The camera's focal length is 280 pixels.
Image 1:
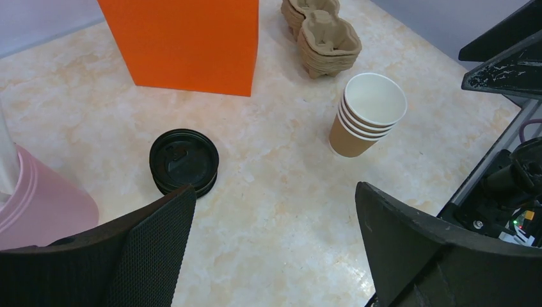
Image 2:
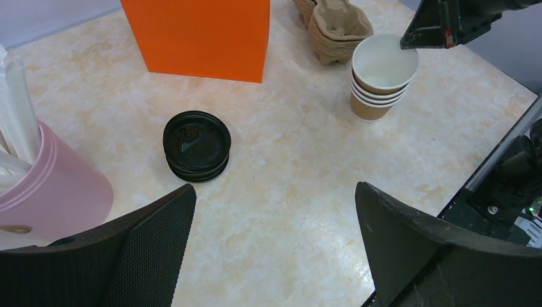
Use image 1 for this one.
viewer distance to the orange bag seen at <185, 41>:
0.411 metres
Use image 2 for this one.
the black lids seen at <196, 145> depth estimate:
0.396 metres
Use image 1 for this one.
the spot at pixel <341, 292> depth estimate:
0.380 metres
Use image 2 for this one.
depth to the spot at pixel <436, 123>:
0.515 metres
